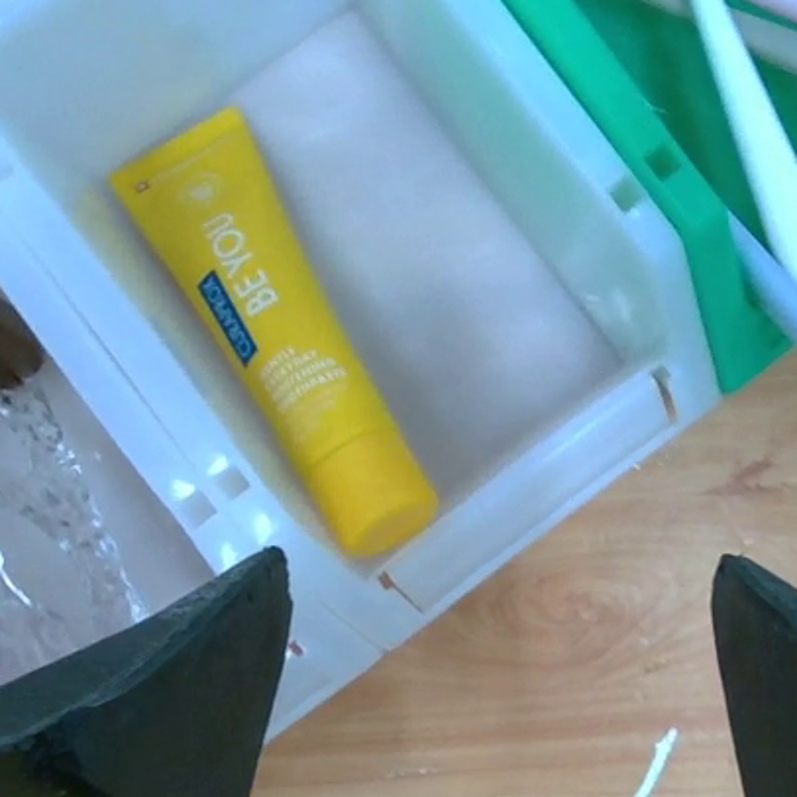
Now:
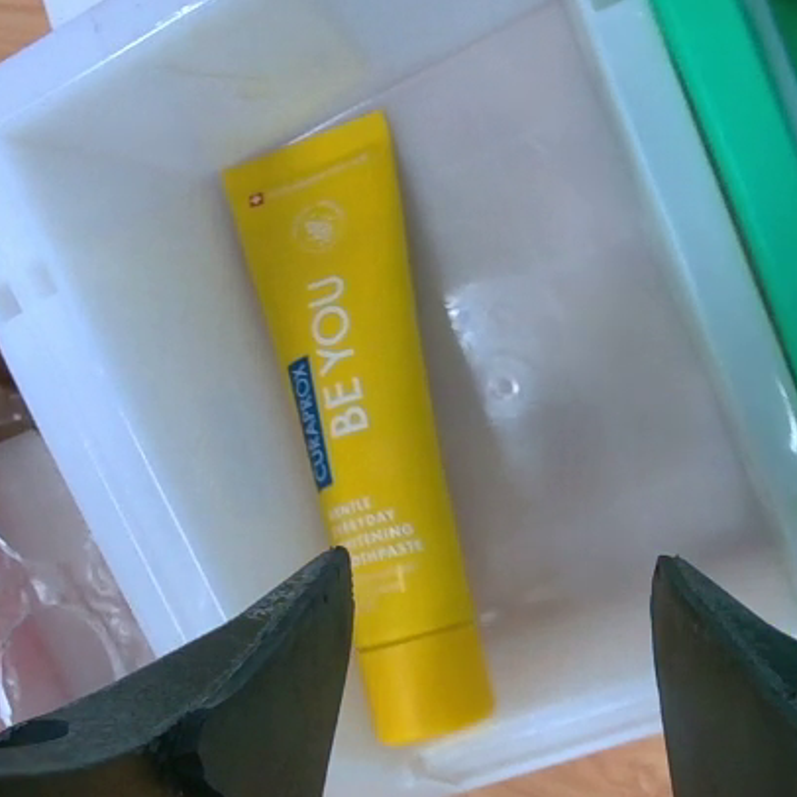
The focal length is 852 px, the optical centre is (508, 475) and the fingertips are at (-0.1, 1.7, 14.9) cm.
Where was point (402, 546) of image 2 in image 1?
[329, 374]
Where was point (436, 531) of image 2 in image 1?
[350, 360]
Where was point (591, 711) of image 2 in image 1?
[517, 482]
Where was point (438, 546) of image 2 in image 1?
[354, 370]
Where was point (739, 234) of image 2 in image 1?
[537, 45]
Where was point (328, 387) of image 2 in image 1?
[238, 283]
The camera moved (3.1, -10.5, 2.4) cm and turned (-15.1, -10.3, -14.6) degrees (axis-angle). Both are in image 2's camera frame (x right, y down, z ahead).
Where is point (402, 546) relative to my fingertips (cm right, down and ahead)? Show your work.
Same point in image 1: (329, 374)
Lens distortion: small
Corrected for the turn = (329, 374) rotated by (15.1, 10.3, 14.6) degrees = (539, 114)
Shift in y = 114 - 546 = -432 px
Pixels from centre = 114 - 475 = -361 px
Depth = (focal length × move down - pixels from centre × move ahead) / shift = (852 × (-10.5) - (-361) × 2.4) / (-432) = (-8946 - (-866.4)) / (-432) = -8079.6 / (-432) = 18.7 cm
Right of the camera = (x - centre x) × depth / focal length = (402 - 508) × 18.7 / 852 = -2.3 cm
Down from the camera = (y - centre y) × depth / focal length = (546 - 475) × 18.7 / 852 = 1.6 cm
From the fingertips = (right, down, depth) - fingertips = (-2.3, 1.6, 18.7) - (-0.1, 1.7, 14.9) = (-2.2, -0.1, 3.8) cm
Between the fingers? no
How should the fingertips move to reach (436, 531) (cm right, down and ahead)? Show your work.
Same point in image 1: (350, 360)
Lens distortion: small
Corrected for the turn = (350, 360) rotated by (15.1, 10.3, 14.6) degrees = (564, 103)
Shift in y = 103 - 531 = -428 px
Pixels from centre = 103 - 475 = -372 px
Depth = (focal length × move down - pixels from centre × move ahead) / shift = (852 × (-10.5) - (-372) × 2.4) / (-428) = (-8946 - (-892.8)) / (-428) = -8053.2 / (-428) = 18.8 cm
Right of the camera = (x - centre x) × depth / focal length = (436 - 508) × 18.8 / 852 = -1.6 cm
Down from the camera = (y - centre y) × depth / focal length = (531 - 475) × 18.8 / 852 = 1.2 cm
From the fingertips = (right, down, depth) - fingertips = (-1.6, 1.2, 18.8) - (-0.1, 1.7, 14.9) = (-1.5, -0.5, 3.9) cm
Between the fingers? no
